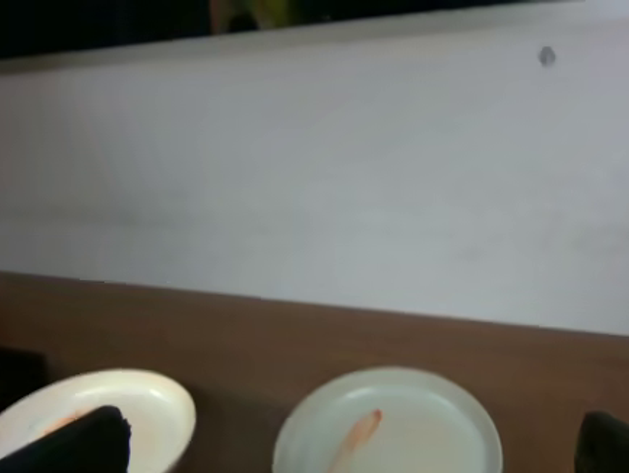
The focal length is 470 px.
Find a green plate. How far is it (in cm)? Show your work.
Location: (387, 444)
Edges: (276, 444), (500, 444)
Span in the image = 500 - 276 = 224 px
Real span ~ 19.3 cm
Distance from the camera = focal length * real span / span in the image = 470 * 19.3 / 224 = 40.5 cm
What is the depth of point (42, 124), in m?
0.78
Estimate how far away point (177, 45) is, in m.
0.65
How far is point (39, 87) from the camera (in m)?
0.76
